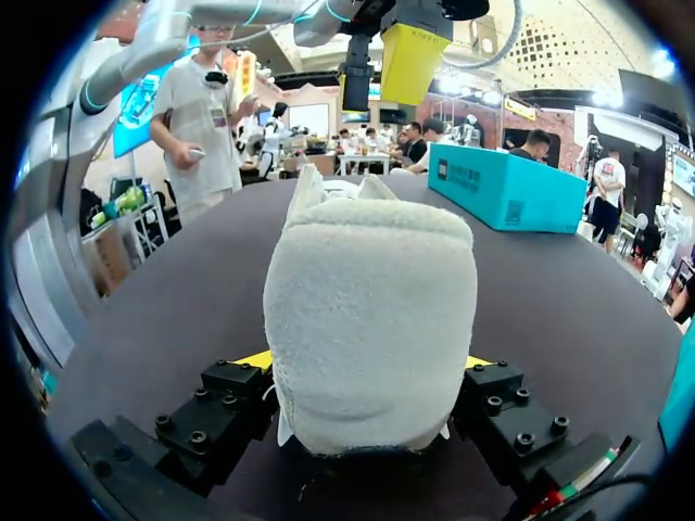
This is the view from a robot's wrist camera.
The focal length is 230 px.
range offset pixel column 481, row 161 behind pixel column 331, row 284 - 30 cm.
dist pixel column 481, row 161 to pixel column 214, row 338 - 49 cm.
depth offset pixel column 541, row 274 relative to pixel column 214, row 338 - 8 cm.
